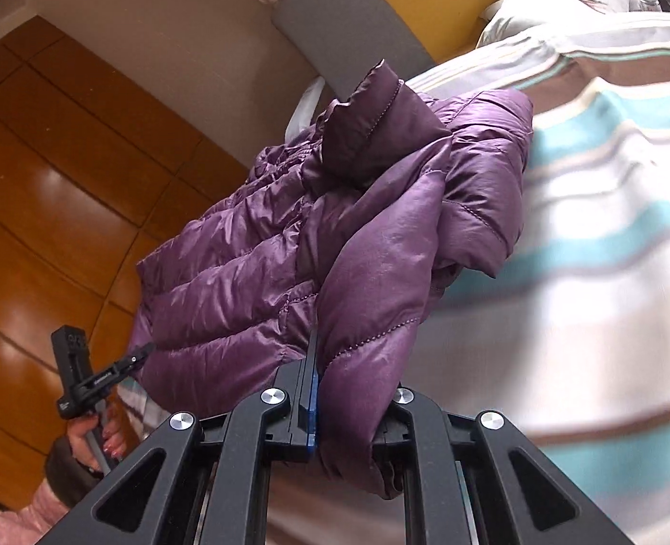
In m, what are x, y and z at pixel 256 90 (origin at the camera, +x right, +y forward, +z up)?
(-0.422, 1.315, 0.968)

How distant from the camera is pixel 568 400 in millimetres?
85

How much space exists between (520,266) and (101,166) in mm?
1632

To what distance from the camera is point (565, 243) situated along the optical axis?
0.375ft

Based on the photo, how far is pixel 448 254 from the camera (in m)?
0.121

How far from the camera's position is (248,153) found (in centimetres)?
169.1

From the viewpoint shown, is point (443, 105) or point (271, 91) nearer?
point (443, 105)

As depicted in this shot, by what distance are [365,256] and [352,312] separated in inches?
0.84

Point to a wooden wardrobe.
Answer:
[48, 176]

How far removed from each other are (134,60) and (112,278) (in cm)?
129.1

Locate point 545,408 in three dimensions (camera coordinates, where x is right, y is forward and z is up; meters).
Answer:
(0.090, 0.092, -0.059)

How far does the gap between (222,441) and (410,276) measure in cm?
7.7

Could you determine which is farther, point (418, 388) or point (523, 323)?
point (418, 388)

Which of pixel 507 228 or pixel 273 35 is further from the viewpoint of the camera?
pixel 273 35

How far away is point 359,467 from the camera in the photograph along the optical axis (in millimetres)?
75

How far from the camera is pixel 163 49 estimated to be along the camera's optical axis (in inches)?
41.66

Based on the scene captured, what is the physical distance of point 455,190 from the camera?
0.130m

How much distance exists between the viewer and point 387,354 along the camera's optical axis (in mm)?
86
